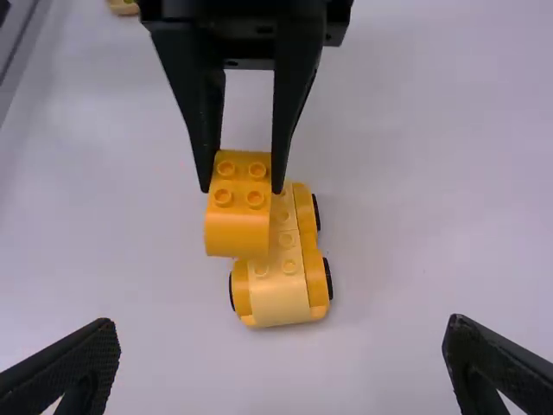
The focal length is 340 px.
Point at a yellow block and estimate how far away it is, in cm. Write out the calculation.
Location: (238, 203)
Endpoints: (235, 256), (240, 151)
Apparent span = sqrt((240 - 235)**2 + (256 - 151)**2) = 105 px
Actual span ~ 5.5 cm
Distance = focal length * actual span / apparent span = 340 * 5.5 / 105 = 17.8 cm
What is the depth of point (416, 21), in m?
0.34
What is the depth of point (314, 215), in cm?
21.5
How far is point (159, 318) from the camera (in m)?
0.23
